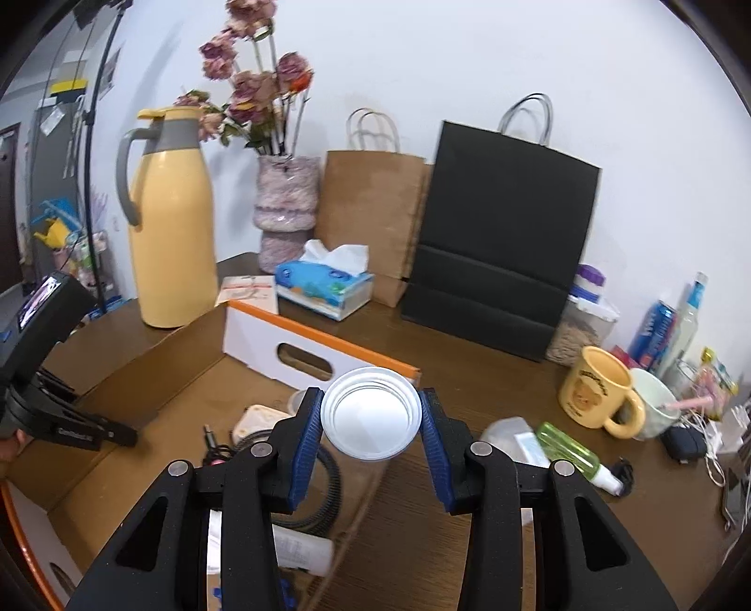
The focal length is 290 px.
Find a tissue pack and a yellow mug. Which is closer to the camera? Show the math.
Tissue pack: at (319, 287), depth ≈ 41.9 cm
Yellow mug: at (595, 387), depth ≈ 26.7 cm
Comparison: 26.7 < 41.9
Closer: yellow mug
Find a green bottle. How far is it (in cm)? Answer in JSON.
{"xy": [559, 446], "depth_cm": 22.9}
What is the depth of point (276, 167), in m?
0.44
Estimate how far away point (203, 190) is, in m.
0.30
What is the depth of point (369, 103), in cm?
43.7
